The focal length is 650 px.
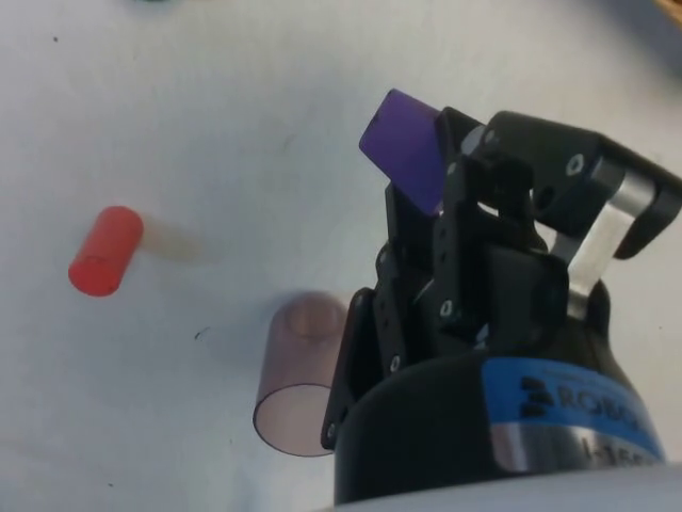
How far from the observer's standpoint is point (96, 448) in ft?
1.858

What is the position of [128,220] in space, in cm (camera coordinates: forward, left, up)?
(41.2, 13.6, 3.0)

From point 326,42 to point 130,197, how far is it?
161 mm

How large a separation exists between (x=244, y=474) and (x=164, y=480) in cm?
7.4

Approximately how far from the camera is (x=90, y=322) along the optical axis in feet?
1.577

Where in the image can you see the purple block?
[404, 152]

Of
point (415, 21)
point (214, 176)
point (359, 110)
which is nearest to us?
point (415, 21)

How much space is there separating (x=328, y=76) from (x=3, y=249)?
0.251m

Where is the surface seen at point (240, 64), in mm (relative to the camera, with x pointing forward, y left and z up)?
(365, 57, 114)

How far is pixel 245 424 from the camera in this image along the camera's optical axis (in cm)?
54.6

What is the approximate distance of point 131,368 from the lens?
20.01 inches

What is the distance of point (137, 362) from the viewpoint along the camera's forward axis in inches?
19.85

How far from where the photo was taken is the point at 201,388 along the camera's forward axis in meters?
0.521

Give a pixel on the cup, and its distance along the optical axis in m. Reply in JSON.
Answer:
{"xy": [302, 376], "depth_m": 0.385}

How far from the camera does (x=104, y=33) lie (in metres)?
0.355

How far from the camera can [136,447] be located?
56.6cm

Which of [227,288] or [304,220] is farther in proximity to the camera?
[227,288]

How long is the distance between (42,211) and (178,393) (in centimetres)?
18.2

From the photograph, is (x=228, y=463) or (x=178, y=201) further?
(x=228, y=463)
